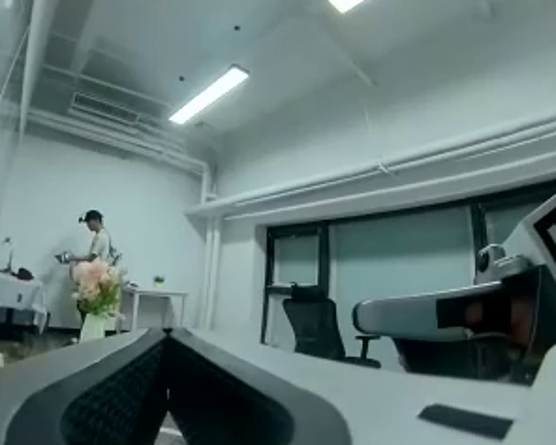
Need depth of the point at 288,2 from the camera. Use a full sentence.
The distance between the lens and the point at 288,2 is 228.0 centimeters.
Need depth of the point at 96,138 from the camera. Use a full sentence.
The distance between the lens and the point at 96,138 is 309.0 centimeters.
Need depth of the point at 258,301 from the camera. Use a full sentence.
The distance between the lens and the point at 258,301 is 404.7 centimeters.
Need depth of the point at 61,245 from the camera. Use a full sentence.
The distance between the lens and the point at 61,245 is 284.5 centimeters.
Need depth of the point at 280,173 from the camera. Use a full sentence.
The distance between the lens and the point at 280,173 is 380.7 centimeters.
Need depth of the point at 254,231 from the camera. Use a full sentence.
The distance between the lens and the point at 254,231 is 413.5 centimeters.
